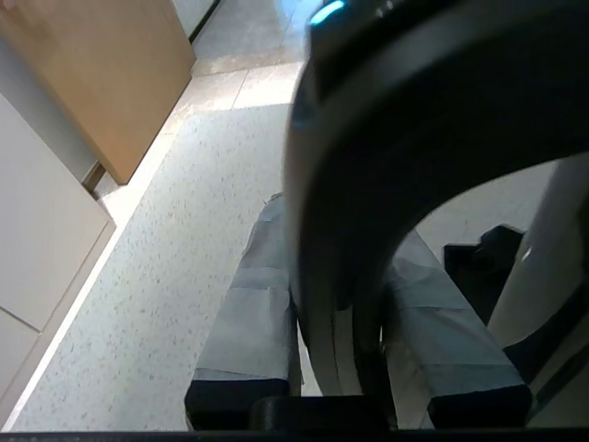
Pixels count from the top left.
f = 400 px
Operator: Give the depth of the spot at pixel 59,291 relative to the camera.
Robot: 57.3 in.
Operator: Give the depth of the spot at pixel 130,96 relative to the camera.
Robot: 78.7 in.
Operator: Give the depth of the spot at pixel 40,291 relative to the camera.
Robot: 54.6 in.
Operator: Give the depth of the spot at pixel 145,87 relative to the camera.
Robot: 83.1 in.
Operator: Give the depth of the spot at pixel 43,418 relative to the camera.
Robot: 12.3 in.
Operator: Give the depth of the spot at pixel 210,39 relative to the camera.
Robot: 113.7 in.
